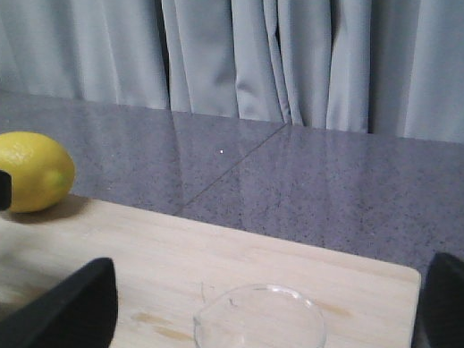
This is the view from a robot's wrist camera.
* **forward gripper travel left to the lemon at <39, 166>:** 21.8 cm
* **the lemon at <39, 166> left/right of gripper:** left
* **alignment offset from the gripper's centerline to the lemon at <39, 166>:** 17.8 cm left; 4.7 cm down
